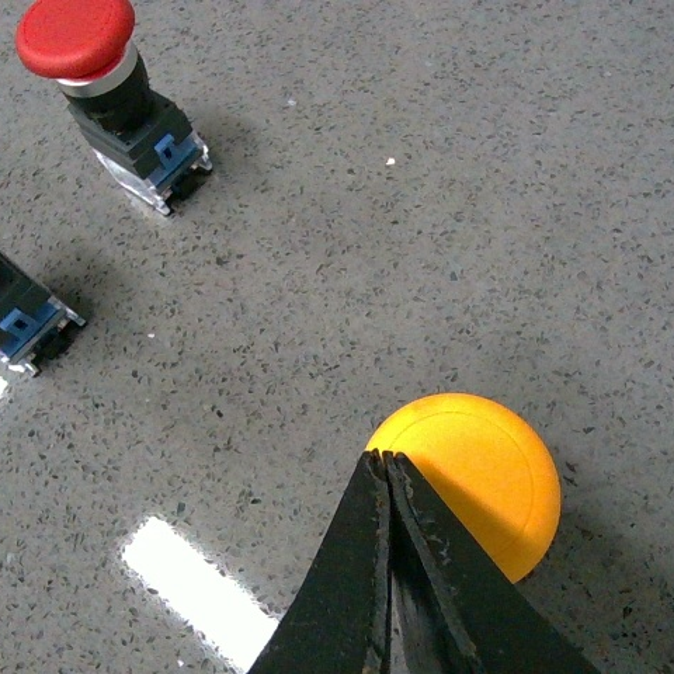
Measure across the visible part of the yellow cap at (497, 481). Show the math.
True size ≈ 3.6 cm
Edges: (411, 403), (553, 533)
Size in pixels = sqrt((553 - 411)^2 + (533 - 403)^2) = 193 px
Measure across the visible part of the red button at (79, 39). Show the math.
True size ≈ 3.5 cm
Edges: (16, 39), (128, 39)
Size in pixels = 128 - 16 = 112 px
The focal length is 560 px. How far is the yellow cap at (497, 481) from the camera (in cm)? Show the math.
Depth = focal length * true size / size in pixels = 560 * 3.6 / 193 = 10.4 cm
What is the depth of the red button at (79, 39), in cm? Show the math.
Depth = focal length * true size / size in pixels = 560 * 3.5 / 112 = 17.5 cm
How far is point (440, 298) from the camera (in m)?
0.205
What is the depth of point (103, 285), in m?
0.226
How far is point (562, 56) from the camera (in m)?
0.237
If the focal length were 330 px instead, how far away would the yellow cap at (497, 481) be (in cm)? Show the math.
Depth = focal length * true size / size in pixels = 330 * 3.6 / 193 = 6.2 cm
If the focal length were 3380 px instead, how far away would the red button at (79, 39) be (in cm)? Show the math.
Depth = focal length * true size / size in pixels = 3380 * 3.5 / 112 = 105.6 cm
